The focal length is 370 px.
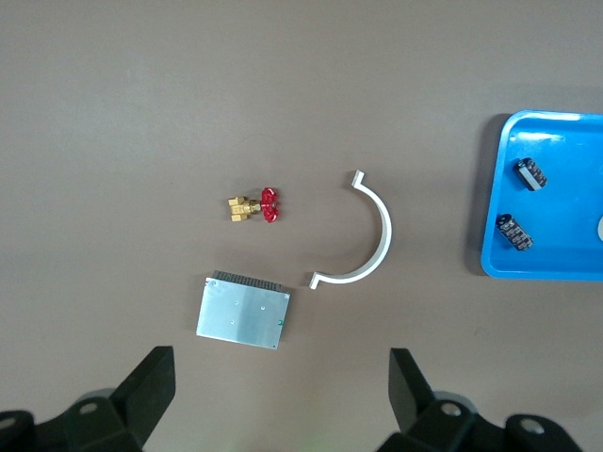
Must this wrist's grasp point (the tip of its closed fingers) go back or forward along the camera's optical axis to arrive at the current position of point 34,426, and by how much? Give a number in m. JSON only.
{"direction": "back", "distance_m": 0.062}

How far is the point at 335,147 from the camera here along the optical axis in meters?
0.558

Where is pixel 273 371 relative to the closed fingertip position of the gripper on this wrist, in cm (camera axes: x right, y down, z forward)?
(-4.3, 18.3, 46.7)

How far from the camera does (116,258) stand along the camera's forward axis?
1.879 feet

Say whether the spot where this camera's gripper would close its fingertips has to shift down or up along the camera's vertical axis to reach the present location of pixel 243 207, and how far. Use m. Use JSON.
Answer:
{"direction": "up", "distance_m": 0.096}

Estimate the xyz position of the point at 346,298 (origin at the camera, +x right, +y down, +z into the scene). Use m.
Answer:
(0.070, 0.114, 0.612)

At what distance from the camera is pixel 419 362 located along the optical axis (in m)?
0.647

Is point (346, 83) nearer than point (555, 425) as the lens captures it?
No

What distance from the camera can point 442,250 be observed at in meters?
0.605

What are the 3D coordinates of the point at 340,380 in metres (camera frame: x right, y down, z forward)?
(0.064, 0.267, 0.644)

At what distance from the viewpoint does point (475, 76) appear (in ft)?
1.802

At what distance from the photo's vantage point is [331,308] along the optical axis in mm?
614

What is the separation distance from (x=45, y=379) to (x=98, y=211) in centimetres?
30.6

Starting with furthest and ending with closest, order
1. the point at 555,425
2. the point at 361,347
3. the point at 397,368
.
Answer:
1. the point at 361,347
2. the point at 397,368
3. the point at 555,425

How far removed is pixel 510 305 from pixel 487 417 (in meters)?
0.227

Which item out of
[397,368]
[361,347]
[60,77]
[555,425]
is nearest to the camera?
[555,425]

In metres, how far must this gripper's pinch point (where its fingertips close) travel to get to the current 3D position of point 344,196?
0.432

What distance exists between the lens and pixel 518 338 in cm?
65.1

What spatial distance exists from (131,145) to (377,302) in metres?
0.460

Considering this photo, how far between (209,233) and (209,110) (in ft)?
0.606

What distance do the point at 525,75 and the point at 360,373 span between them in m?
0.553

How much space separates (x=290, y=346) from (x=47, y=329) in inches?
15.65

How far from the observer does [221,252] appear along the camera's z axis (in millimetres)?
582

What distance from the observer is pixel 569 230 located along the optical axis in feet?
2.000

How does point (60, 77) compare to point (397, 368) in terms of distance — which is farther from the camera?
point (60, 77)

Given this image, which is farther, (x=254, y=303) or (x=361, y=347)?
(x=361, y=347)

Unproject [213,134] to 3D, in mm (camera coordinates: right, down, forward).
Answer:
(-136, -143, 543)
